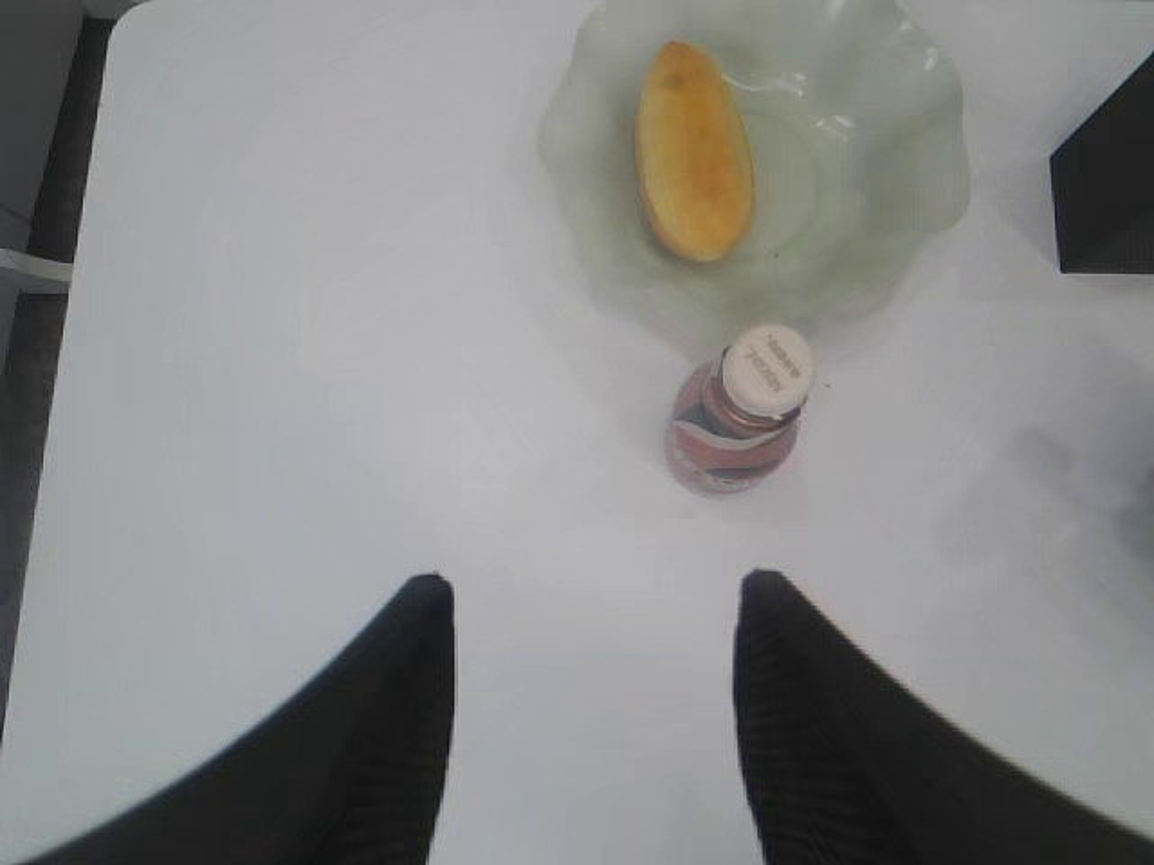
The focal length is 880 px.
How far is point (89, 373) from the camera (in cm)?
49.6
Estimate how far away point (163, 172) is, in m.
0.522
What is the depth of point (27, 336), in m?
1.258
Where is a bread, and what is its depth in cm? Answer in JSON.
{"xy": [695, 172], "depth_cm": 44.2}
